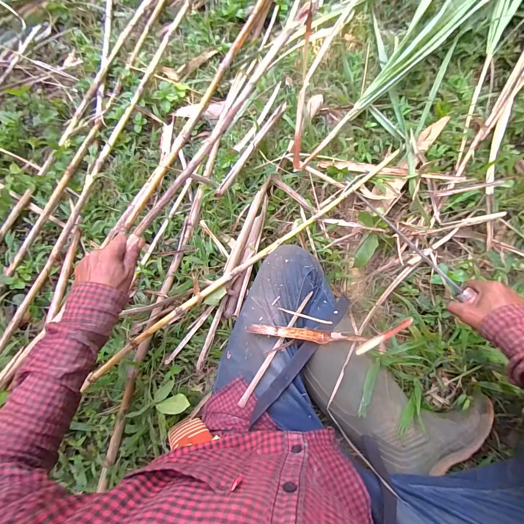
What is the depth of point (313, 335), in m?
0.520
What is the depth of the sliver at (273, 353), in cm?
52.2
